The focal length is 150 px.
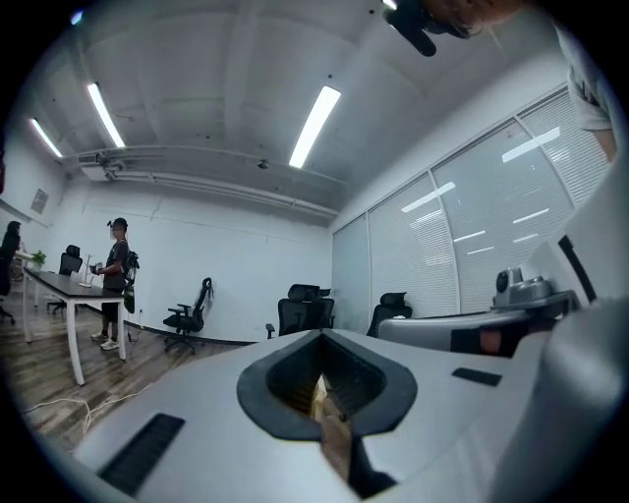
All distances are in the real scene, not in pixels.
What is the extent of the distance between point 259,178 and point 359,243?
2.474 metres

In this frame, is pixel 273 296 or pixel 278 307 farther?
pixel 273 296

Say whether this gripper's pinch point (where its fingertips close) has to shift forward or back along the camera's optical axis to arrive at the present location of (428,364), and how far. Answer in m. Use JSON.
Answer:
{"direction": "back", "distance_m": 0.055}

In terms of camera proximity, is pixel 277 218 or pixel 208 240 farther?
pixel 277 218

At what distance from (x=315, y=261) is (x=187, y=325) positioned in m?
2.557

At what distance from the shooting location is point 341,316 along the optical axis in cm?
244.8

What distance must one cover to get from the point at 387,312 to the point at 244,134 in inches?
142.36

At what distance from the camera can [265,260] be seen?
2.754 m

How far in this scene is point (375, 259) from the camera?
1.921 m

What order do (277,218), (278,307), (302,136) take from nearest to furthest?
(278,307) < (302,136) < (277,218)

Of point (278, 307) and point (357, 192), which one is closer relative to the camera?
point (278, 307)

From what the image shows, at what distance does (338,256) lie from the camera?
2836 mm

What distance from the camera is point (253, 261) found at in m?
2.655

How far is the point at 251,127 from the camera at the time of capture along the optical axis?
2036 millimetres

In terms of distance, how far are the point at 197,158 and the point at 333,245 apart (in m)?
3.441

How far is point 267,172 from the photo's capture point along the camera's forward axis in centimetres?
273.7

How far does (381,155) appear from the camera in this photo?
1997 millimetres

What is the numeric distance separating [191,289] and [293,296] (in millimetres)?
2060

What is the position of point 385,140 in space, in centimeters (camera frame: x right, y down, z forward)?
(110.6, -182.2, 191.6)

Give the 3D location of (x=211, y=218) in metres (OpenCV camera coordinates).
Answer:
(-2.042, -0.694, 2.498)

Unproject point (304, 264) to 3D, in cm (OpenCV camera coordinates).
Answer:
(-25.9, 22.0, 303.0)

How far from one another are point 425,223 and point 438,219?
0.511 ft

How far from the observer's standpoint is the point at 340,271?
2.684 m

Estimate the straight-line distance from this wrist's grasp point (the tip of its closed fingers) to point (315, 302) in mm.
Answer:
1397

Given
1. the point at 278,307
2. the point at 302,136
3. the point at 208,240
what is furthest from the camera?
the point at 208,240

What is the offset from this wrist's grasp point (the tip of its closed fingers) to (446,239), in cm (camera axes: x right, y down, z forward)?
(117.3, -19.0, 98.5)

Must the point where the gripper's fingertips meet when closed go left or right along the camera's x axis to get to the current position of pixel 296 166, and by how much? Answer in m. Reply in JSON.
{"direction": "left", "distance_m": 0.310}
